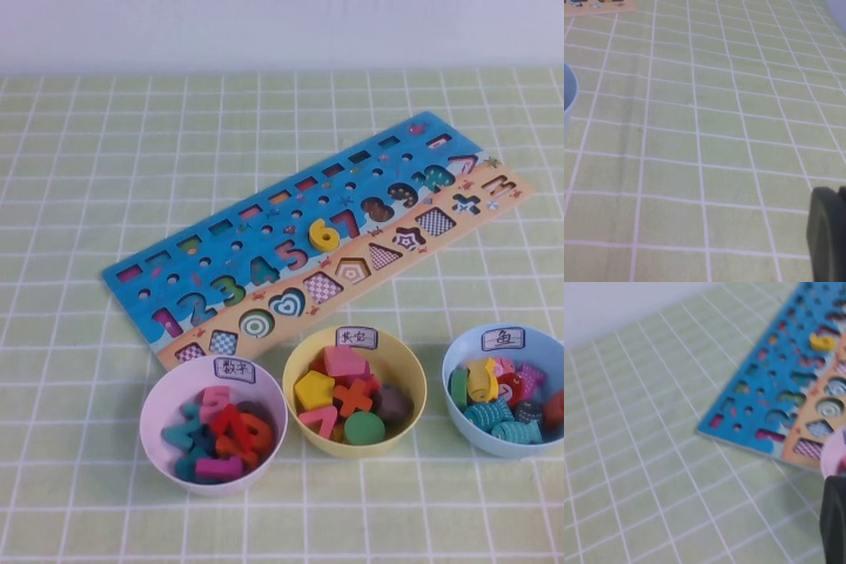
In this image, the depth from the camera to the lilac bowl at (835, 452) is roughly 379 millimeters.
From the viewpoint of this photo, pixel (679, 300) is 762 millimeters away.
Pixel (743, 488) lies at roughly 404 millimeters from the camera.
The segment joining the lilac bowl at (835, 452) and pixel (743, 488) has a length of 107 millimeters.
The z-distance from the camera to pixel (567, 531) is 425 millimeters.
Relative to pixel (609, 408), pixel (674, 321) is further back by 139 millimeters.
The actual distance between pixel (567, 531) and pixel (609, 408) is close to 207 millimeters.
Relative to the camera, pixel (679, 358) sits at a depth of 616 millimeters.
